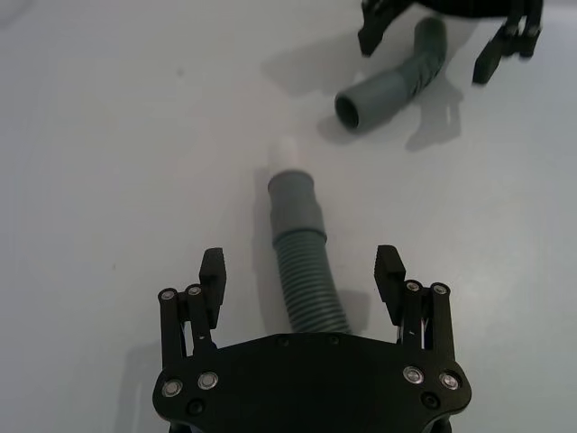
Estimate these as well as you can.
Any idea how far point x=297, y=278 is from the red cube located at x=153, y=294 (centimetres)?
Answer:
not in the image
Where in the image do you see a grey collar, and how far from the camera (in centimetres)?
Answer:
x=293, y=194, 19.1 centimeters
